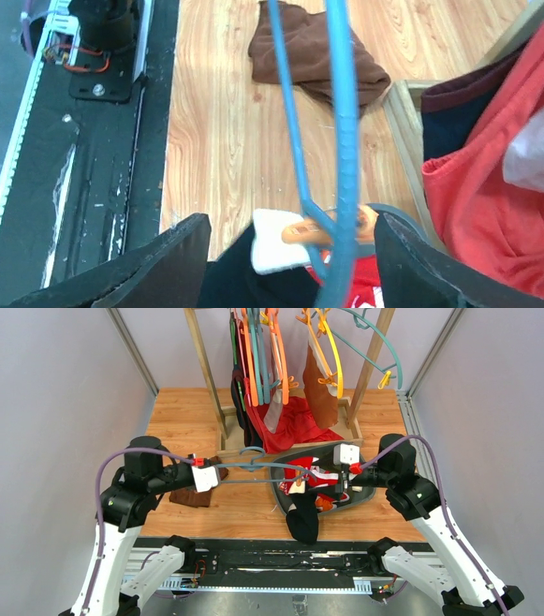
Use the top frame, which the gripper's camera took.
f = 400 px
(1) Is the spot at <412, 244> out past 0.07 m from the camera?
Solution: yes
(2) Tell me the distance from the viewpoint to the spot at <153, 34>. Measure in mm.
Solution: 620 mm
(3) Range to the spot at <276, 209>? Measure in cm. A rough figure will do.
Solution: 49 cm
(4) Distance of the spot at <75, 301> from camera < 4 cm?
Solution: no
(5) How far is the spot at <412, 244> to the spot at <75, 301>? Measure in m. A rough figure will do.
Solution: 0.08 m
